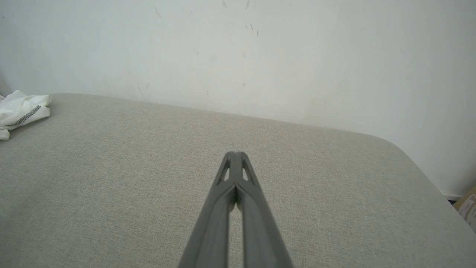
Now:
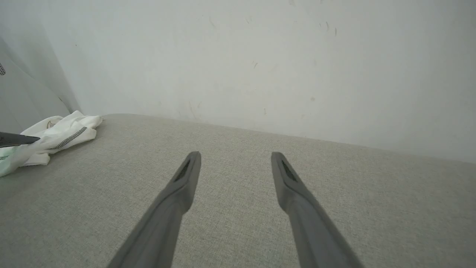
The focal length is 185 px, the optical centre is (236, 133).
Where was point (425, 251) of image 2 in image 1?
[284, 170]
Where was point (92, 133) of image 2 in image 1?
[47, 111]
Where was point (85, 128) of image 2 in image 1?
[39, 106]
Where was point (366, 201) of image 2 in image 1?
[260, 149]
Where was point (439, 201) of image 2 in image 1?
[303, 148]
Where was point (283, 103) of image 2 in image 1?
[222, 86]
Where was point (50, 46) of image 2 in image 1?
out of view
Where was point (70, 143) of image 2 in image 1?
[28, 120]
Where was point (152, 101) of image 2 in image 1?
[98, 81]
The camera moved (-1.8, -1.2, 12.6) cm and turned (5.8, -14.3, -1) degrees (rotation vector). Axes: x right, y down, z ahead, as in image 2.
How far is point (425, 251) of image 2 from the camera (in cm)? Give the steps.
In image 1: (284, 170)
Lens distortion: too large to triangulate
Depth ≈ 16.2 cm
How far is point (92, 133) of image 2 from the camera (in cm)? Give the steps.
In image 1: (47, 111)
Lens distortion: too large to triangulate
Depth ≈ 39.0 cm
